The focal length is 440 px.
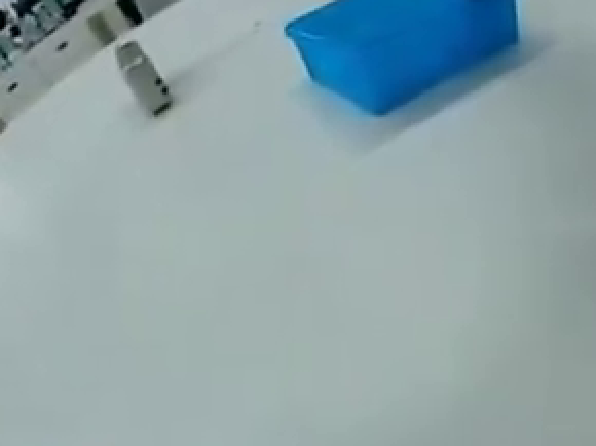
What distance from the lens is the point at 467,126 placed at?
26.0 centimetres

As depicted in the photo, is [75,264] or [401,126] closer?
[401,126]

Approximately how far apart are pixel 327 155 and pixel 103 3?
2.63 meters

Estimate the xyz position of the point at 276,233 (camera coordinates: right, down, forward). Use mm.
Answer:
(-13, 6, 259)

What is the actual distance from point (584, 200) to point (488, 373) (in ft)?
0.36

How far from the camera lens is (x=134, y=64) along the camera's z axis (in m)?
0.42

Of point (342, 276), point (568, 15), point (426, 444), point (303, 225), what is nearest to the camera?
point (426, 444)

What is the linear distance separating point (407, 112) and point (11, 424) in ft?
1.19

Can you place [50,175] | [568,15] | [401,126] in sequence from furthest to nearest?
[50,175] > [568,15] > [401,126]

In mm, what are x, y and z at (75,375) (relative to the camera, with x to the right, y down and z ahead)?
(-148, 97, 247)

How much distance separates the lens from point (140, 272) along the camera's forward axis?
0.29 metres

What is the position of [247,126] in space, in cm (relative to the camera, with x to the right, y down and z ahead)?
(-4.2, -8.1, 35.7)

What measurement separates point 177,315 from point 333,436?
12.3 centimetres

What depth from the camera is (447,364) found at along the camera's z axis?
16.8 centimetres

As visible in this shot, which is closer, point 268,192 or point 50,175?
point 268,192

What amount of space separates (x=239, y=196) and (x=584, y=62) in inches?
11.04

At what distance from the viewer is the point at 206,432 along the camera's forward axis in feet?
0.61

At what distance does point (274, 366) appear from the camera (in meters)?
0.20

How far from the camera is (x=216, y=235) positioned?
0.28 meters

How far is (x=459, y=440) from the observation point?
0.14 m

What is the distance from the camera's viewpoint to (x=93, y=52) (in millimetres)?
2270

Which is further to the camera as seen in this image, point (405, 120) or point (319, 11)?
point (319, 11)

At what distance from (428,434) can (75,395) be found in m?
0.21
